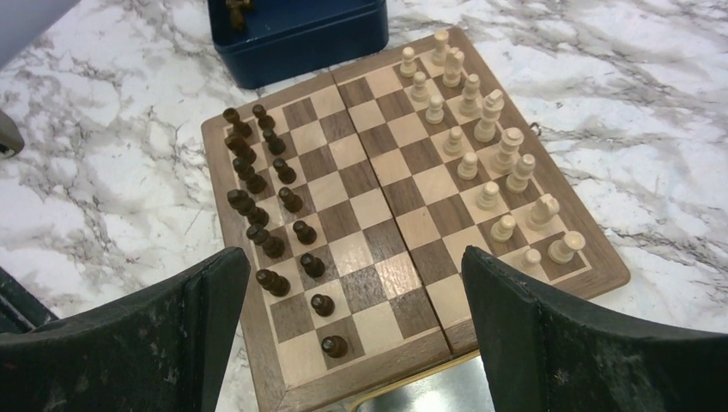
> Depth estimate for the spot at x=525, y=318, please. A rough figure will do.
approx. 9 centimeters
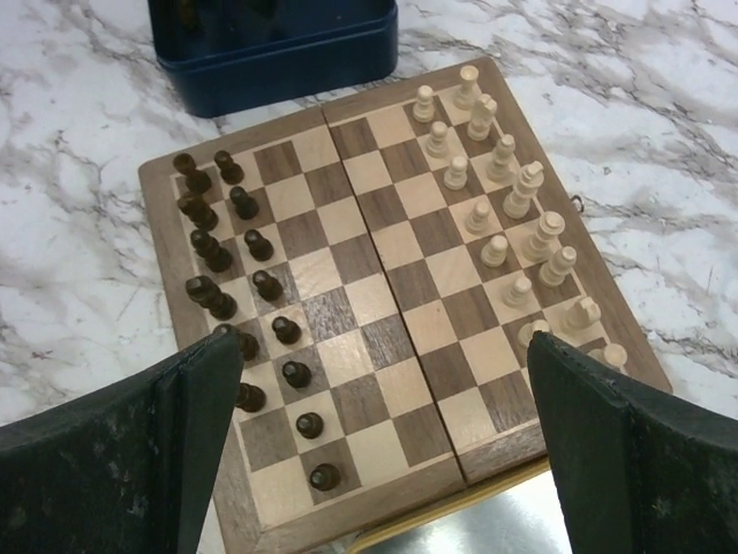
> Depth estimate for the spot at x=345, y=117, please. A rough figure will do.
approx. 38 centimeters
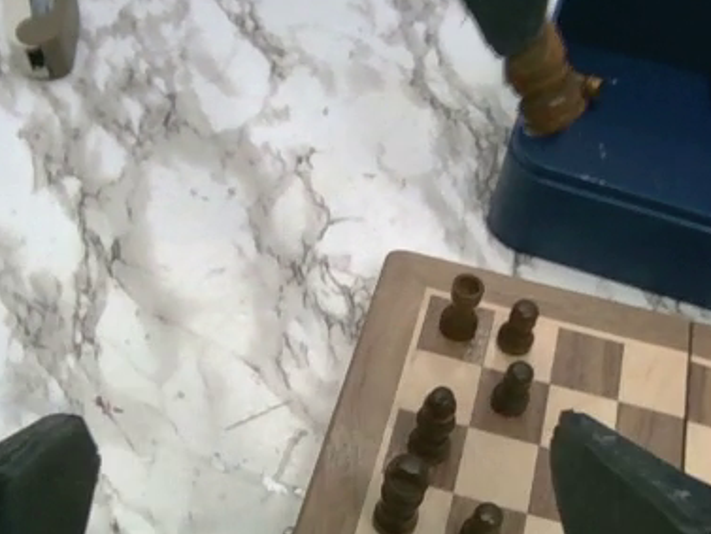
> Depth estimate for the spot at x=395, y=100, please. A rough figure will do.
approx. 49 centimeters
